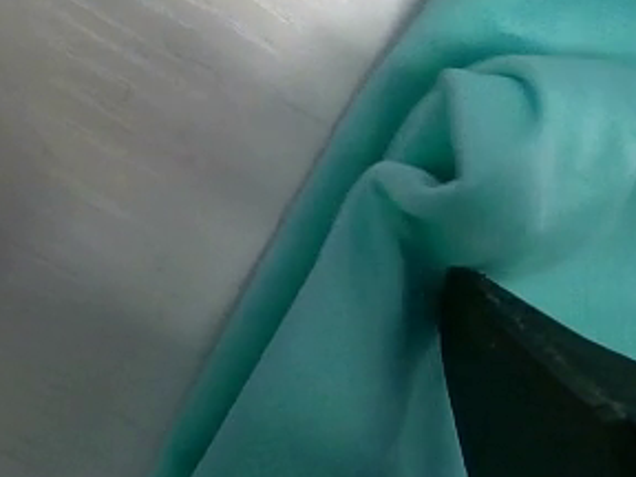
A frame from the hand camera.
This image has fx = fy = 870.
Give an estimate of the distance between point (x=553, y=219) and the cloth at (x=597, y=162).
1.2 cm
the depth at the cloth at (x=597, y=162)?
14.1 cm
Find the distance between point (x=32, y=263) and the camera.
14.9 cm
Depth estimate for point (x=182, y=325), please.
16.3 cm
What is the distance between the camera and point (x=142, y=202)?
14.9 cm
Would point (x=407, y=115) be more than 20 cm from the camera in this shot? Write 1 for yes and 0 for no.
0
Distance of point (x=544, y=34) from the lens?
14.5 cm
